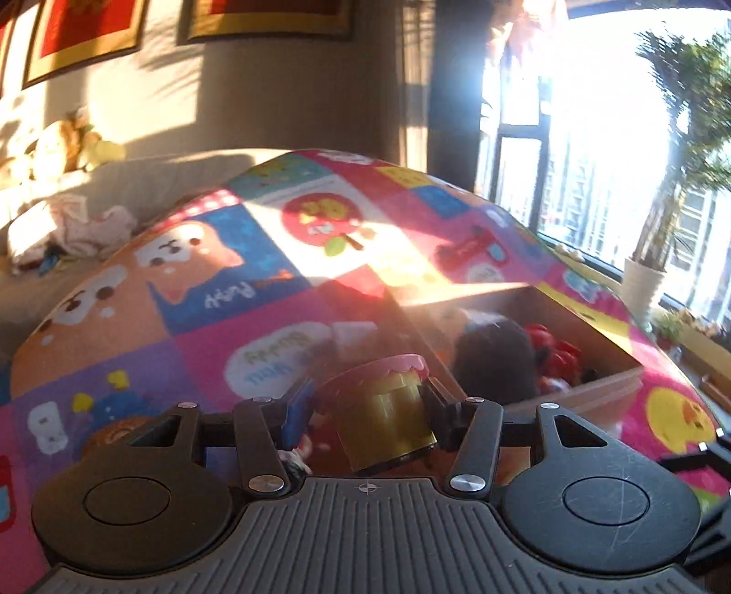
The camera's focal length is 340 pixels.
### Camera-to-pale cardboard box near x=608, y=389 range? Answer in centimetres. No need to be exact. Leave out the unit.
21

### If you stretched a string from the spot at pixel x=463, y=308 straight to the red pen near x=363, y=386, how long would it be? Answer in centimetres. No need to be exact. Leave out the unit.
No red pen in this image

